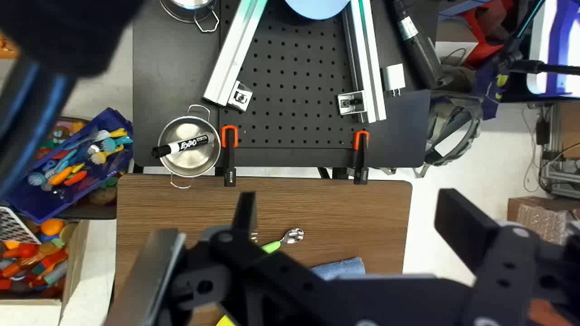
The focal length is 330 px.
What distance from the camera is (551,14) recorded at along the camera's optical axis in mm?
1006

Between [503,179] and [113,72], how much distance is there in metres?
1.92

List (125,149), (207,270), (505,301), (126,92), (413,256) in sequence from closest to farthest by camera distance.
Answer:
(505,301), (207,270), (125,149), (126,92), (413,256)

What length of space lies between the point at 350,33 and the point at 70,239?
3.150 feet

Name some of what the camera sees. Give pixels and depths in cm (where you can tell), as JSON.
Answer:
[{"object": "table", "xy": [344, 226], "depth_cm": 73.1}, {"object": "plate", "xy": [225, 322]}]

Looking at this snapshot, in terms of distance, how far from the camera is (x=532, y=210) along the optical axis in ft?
5.55

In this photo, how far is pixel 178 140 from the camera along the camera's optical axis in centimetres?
57.8

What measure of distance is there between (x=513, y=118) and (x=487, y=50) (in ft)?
2.21

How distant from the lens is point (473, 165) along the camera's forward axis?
1.72 m

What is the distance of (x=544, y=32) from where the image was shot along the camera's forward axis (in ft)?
3.34

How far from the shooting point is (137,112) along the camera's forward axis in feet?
1.80

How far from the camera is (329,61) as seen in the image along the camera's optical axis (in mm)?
629

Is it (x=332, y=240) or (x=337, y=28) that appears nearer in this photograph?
(x=337, y=28)

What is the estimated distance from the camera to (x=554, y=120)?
1837mm

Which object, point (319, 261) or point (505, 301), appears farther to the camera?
point (319, 261)

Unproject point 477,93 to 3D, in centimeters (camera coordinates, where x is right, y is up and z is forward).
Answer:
(72.6, 27.2, 129.3)

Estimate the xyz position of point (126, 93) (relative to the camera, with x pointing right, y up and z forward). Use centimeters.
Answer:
(-59.1, 25.4, 119.7)

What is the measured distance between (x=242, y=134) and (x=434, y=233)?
4.710 ft
